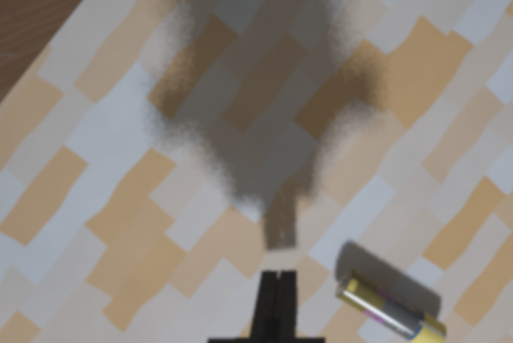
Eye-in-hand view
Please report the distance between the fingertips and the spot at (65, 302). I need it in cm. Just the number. 9.6
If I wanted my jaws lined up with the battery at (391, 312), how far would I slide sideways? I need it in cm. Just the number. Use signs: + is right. 4.6
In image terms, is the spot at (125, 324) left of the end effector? Yes.
